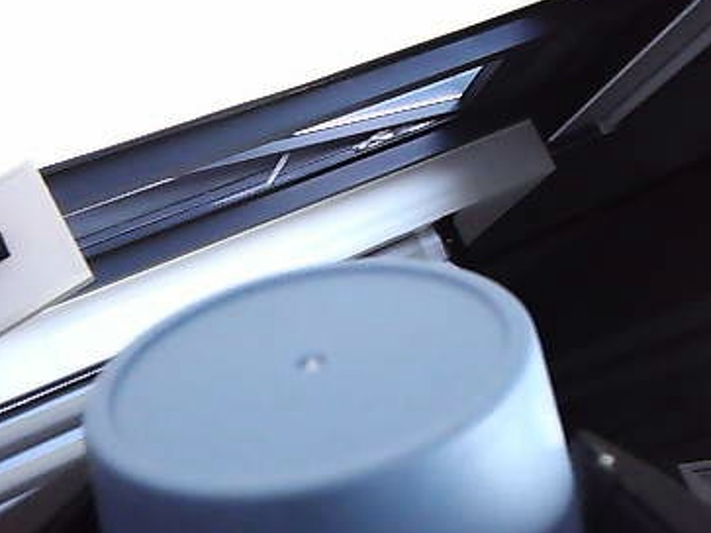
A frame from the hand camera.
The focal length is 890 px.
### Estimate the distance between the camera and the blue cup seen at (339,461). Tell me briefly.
It's about 8.9 cm away.

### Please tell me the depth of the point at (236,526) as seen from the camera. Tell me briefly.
Approximately 8.8 cm.

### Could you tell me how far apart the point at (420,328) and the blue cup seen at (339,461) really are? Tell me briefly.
That's roughly 2.5 cm.

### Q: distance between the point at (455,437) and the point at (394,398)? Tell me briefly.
Just about 1.0 cm.

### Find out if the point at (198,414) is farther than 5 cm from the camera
yes

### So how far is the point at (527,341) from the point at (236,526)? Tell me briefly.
Just about 4.0 cm.

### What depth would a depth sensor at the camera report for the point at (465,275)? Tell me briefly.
11.9 cm.

